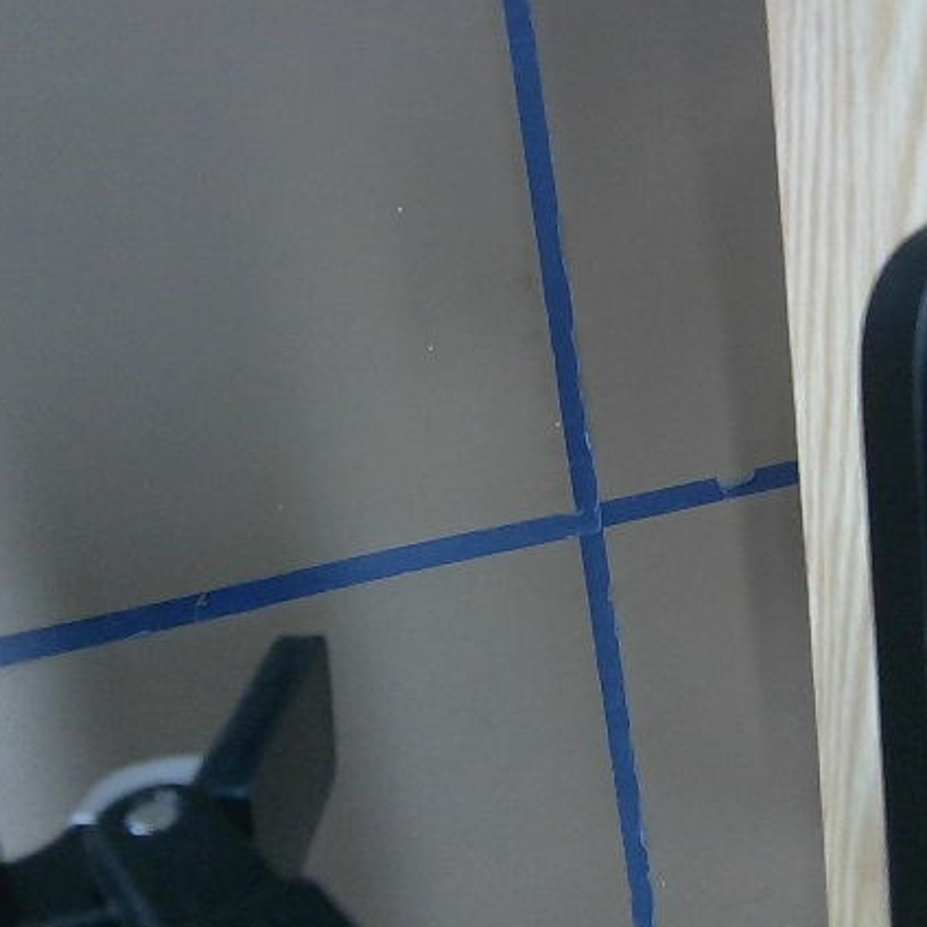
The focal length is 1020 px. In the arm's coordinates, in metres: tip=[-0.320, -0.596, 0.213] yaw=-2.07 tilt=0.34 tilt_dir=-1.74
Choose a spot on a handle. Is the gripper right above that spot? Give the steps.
Handle: pixel (917, 615)
Where the gripper would land: (419, 469)
Offset right in the picture ≈ 0.028 m
Offset up in the picture ≈ 0.014 m, ignoring height (the point only appears below the landing spot because of the viewpoint)
Picture right, in the arm's axes = (cos(yaw), sin(yaw)) = (cos(-2.07), sin(-2.07)) = (-0.479, -0.878)
Picture up, in the arm's axes = (-sin(yaw), cos(yaw)) = (0.878, -0.479)
Move = offset right × picture right + offset up × picture up = 0.028 × (-0.479, -0.878) + 0.014 × (0.878, -0.479) = (-0.001, -0.031) m
New position = tip + move = (-0.320, -0.596) + (-0.001, -0.031) = (-0.321, -0.627) m
Distance to move = √((-0.001)² + (-0.031)²) = 0.031 m
Lined up (within 0.02 m)? 0.031 ≥ 0.02, so no
